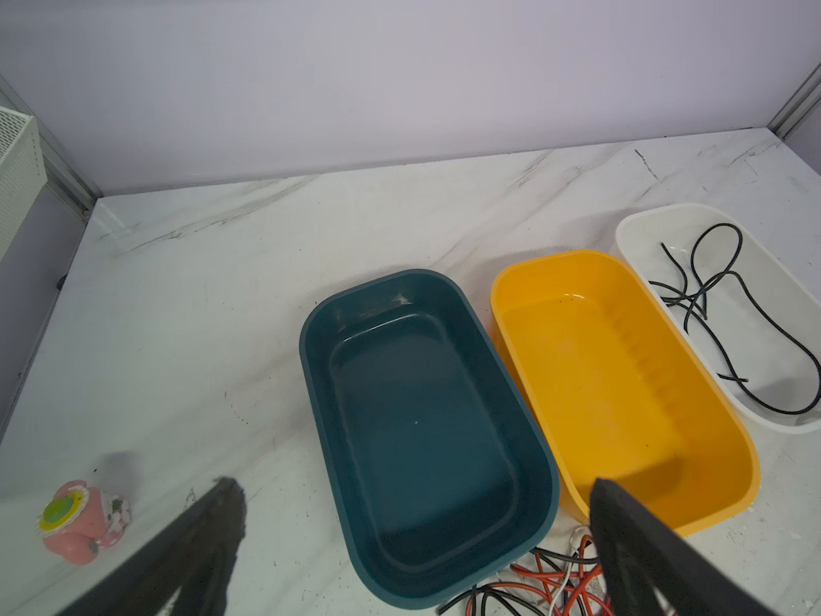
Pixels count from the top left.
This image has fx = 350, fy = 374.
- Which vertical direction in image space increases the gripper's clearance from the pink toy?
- up
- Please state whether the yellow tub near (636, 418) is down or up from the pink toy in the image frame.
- up
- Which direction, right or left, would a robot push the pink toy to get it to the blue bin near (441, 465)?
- right
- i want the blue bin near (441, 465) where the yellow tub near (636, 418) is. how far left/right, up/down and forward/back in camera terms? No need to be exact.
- right: 199 mm, up: 32 mm, forward: 29 mm
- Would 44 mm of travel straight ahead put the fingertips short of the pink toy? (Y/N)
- Y
